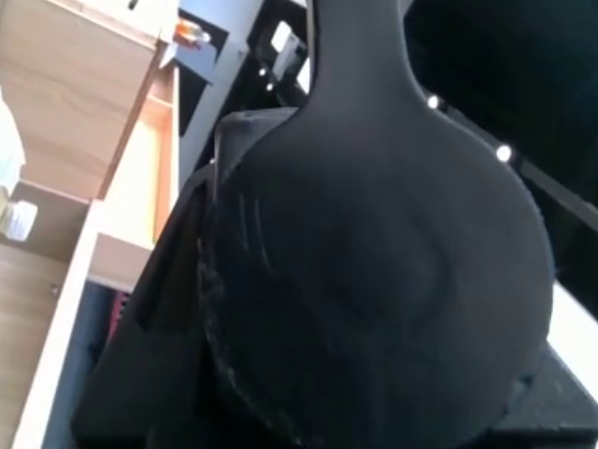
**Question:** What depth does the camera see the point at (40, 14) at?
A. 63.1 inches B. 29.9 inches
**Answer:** B

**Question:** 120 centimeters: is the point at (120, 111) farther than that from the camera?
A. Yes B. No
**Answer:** B

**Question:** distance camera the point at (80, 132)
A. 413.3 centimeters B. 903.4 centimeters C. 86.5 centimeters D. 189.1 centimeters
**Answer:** C

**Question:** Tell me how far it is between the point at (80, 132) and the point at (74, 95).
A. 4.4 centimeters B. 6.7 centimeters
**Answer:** B

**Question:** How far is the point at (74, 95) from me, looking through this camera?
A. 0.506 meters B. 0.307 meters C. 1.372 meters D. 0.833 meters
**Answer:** D

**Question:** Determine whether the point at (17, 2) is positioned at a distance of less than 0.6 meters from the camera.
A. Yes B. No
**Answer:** B

